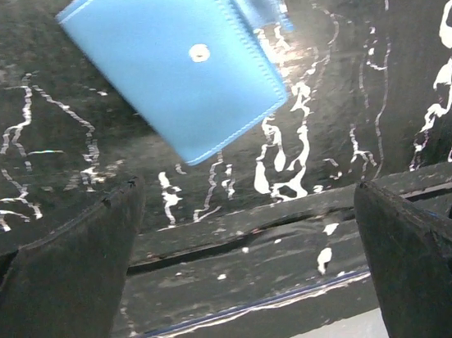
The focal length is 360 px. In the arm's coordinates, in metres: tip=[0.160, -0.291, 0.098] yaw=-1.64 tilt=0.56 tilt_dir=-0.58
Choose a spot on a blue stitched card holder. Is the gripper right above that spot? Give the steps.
Blue stitched card holder: at (159, 24)
Going straight down, the gripper lands at: (218, 136)
Offset right in the picture ≈ -0.027 m
Offset up in the picture ≈ 0.062 m
Picture right, in the arm's axes = (cos(yaw), sin(yaw)) = (cos(-1.64), sin(-1.64)) = (-0.069, -0.998)
Picture up, in the arm's axes = (-sin(yaw), cos(yaw)) = (0.998, -0.069)
Move = offset right × picture right + offset up × picture up = -0.027 × (-0.069, -0.998) + 0.062 × (0.998, -0.069) = (0.064, 0.023) m
New position = tip + move = (0.160, -0.291) + (0.064, 0.023) = (0.224, -0.268) m
Length of the move = √(0.064² + 0.023²) = 0.068 m
Lined up (within 0.02 m)? 0.068 ≥ 0.02, so no
